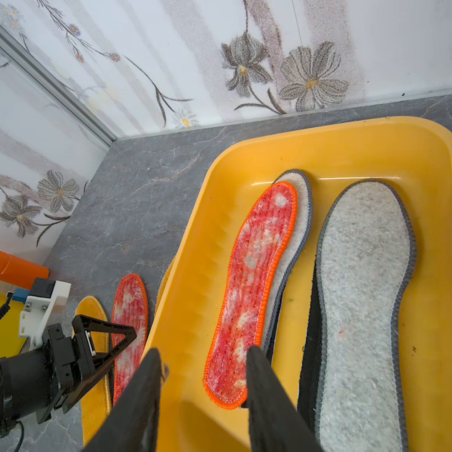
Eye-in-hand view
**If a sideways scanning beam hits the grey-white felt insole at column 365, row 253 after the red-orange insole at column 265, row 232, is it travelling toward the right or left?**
right

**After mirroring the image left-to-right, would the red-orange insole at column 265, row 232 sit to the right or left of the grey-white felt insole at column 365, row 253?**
right

